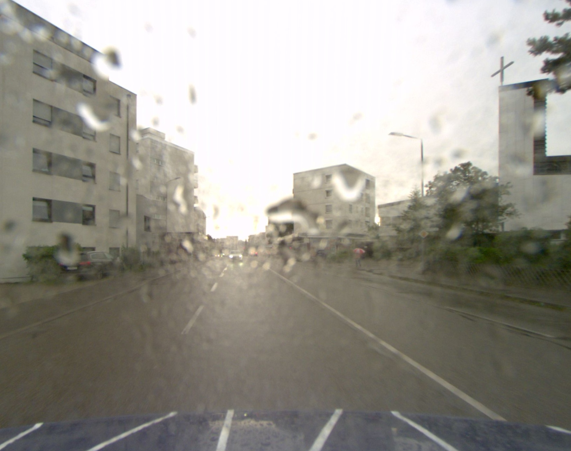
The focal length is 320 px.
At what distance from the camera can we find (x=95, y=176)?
788 inches

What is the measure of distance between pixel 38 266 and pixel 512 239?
22.7m

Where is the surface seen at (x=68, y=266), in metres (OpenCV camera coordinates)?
(-10.30, 1.90, 13.49)

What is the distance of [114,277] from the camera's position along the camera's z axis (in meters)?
15.0

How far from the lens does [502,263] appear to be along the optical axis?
17.0 meters

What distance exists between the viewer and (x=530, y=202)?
35.6m

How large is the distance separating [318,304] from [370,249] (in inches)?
1452

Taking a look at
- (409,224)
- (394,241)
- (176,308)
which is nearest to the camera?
(176,308)

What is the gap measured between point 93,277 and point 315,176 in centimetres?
5237

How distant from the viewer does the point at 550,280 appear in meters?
13.2

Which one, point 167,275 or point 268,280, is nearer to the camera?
point 268,280

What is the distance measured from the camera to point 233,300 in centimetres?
994

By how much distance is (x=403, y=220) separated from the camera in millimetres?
42447

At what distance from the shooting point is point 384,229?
149 feet

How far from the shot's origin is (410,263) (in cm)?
3336

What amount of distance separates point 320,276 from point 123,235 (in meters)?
15.0

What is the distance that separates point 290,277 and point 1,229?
1564 centimetres

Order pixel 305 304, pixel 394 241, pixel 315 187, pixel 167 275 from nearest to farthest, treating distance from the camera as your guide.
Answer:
1. pixel 305 304
2. pixel 167 275
3. pixel 394 241
4. pixel 315 187

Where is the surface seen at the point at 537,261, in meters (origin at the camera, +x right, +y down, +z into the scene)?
(10.79, 1.69, 16.17)

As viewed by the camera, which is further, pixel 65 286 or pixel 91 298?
pixel 65 286

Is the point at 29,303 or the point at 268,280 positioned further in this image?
the point at 268,280

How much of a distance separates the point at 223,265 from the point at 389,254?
2094 centimetres

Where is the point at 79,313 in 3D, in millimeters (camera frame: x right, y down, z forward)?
(-5584, 2370, 7680)
